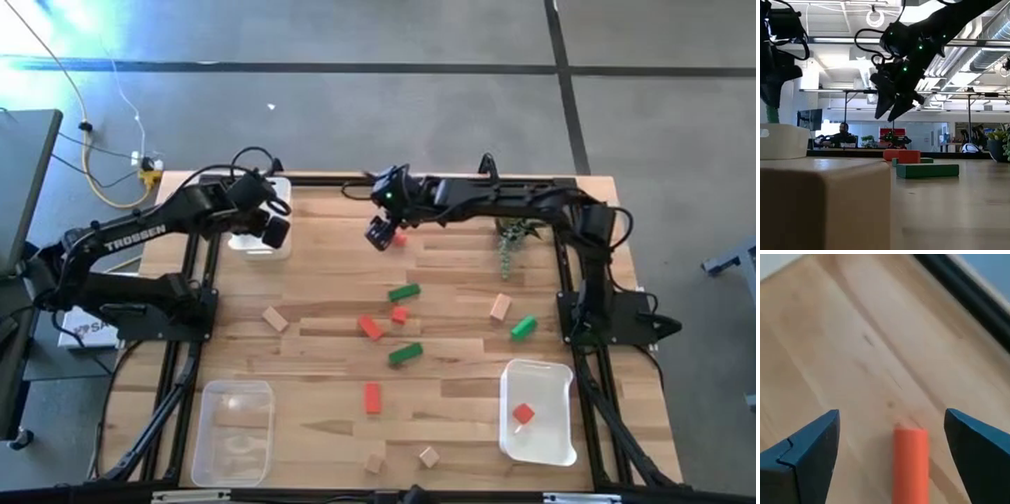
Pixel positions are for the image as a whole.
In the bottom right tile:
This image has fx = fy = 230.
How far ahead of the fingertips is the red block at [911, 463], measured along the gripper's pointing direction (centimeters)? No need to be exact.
Something like 5 cm.

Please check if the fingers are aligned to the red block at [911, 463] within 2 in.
No

